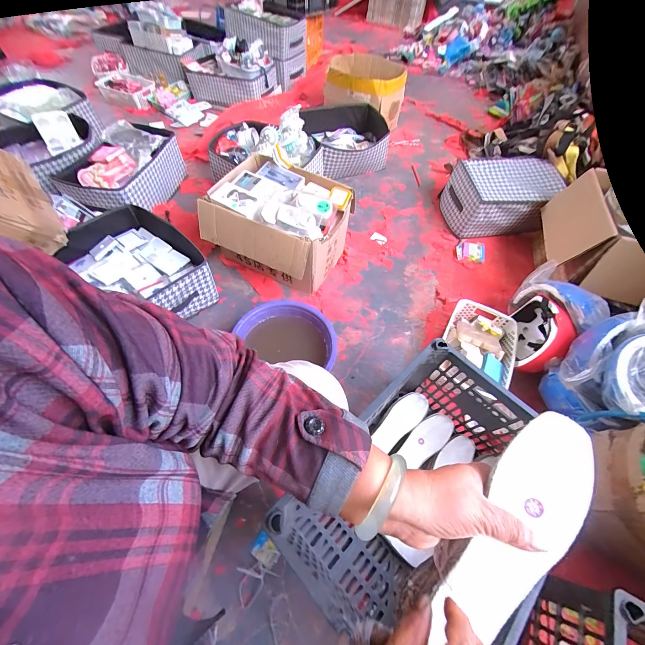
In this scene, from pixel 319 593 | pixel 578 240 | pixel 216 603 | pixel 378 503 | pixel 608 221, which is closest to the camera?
pixel 378 503

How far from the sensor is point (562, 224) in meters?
1.01

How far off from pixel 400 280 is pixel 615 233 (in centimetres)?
59.7

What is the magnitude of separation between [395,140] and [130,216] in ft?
4.58

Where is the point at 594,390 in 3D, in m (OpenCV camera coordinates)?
(0.644, 0.161, 0.682)

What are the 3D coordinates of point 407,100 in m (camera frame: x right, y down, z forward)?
(0.554, -1.451, 1.885)

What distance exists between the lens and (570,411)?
68.9cm

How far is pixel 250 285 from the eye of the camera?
3.422ft

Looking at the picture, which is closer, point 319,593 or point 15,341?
point 15,341

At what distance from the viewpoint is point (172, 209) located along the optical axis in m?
1.26

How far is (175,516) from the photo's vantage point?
0.22 meters

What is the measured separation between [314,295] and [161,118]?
1.90 metres

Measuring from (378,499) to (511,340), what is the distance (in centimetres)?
83.3

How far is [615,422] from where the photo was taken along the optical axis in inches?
25.62

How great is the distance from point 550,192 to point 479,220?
0.941ft

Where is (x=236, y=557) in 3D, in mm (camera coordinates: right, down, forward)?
(-188, 515, 633)

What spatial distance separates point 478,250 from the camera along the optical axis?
1181 mm

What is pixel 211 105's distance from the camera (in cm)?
195.3

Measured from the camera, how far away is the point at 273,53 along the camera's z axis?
5.119 ft

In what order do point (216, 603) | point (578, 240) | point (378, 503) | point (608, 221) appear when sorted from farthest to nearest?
point (578, 240)
point (608, 221)
point (216, 603)
point (378, 503)

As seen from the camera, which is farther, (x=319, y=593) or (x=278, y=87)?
(x=278, y=87)

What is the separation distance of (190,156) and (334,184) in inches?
43.54
